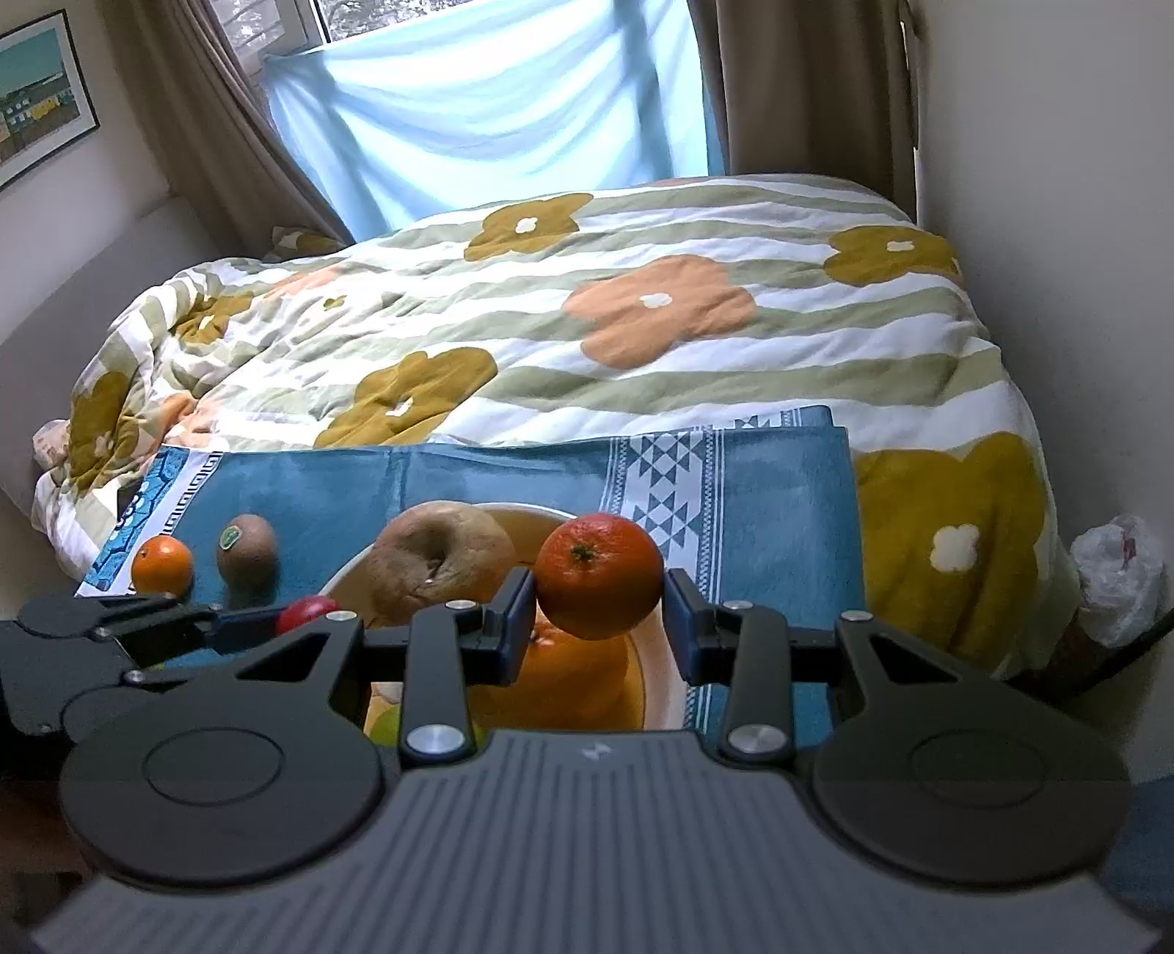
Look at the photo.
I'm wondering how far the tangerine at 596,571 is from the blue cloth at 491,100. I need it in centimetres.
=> approximately 156.9 cm
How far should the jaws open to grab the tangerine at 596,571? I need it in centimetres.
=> approximately 3.3 cm
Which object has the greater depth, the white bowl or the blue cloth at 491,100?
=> the blue cloth
